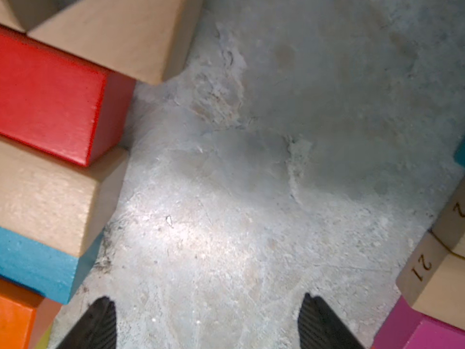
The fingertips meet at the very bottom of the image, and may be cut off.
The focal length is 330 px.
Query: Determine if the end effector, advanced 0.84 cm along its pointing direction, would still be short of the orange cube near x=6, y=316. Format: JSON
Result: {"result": true}
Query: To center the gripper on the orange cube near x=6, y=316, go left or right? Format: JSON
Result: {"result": "left"}
